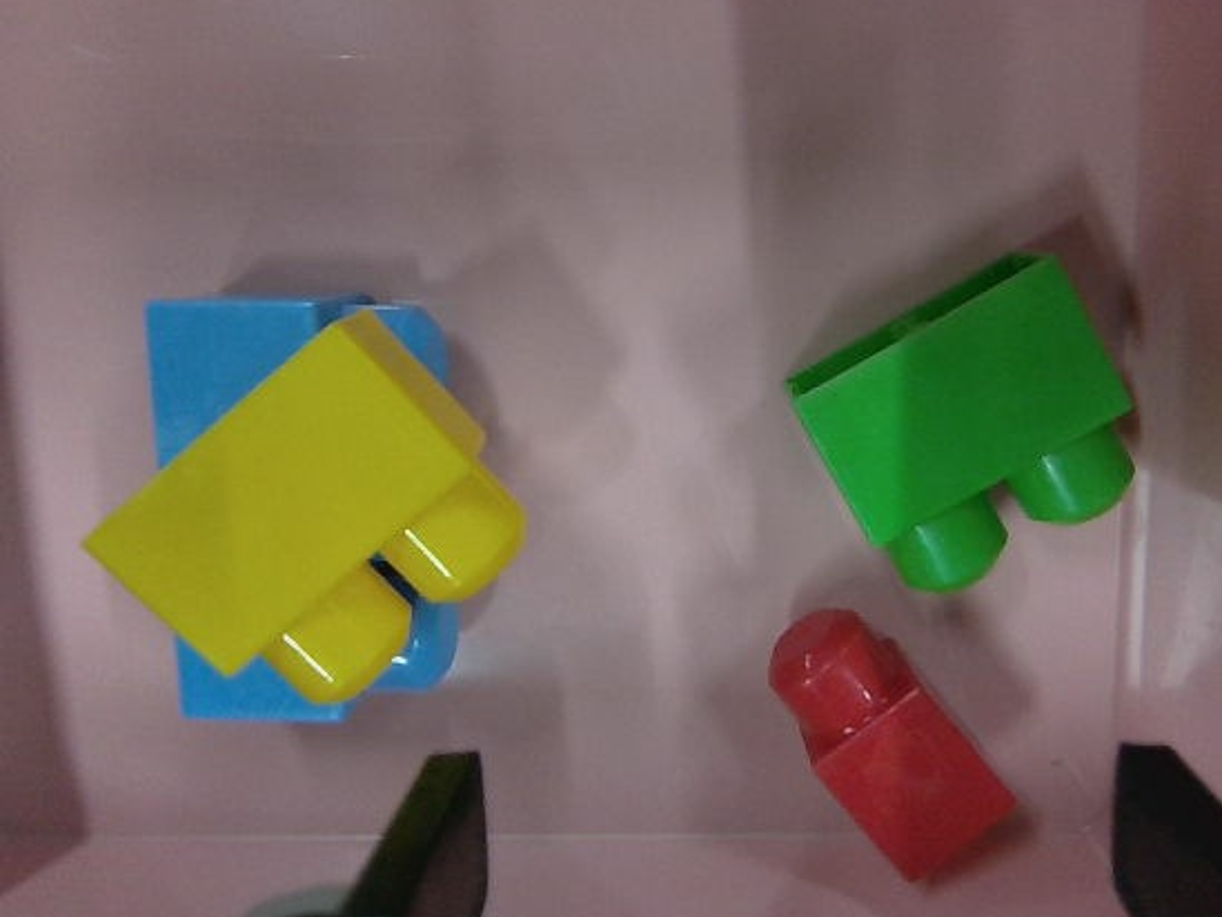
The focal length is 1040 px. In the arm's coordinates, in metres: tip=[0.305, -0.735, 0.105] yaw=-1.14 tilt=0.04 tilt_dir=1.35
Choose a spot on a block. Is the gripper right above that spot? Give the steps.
Block: pixel (991, 386)
Where the gripper would land: (777, 593)
Offset right in the picture ≈ 0.046 m
Offset up in the picture ≈ 0.054 m
Picture right, in the arm's axes = (cos(yaw), sin(yaw)) = (cos(-1.14), sin(-1.14)) = (0.418, -0.909)
Picture up, in the arm's axes = (-sin(yaw), cos(yaw)) = (0.909, 0.418)
Move = offset right × picture right + offset up × picture up = 0.046 × (0.418, -0.909) + 0.054 × (0.909, 0.418) = (0.068, -0.019) m
New position = tip + move = (0.305, -0.735) + (0.068, -0.019) = (0.373, -0.754) m
Length of the move = √(0.068² + (-0.019)²) = 0.071 m
Lined up (within 0.02 m)? 0.071 ≥ 0.02, so no
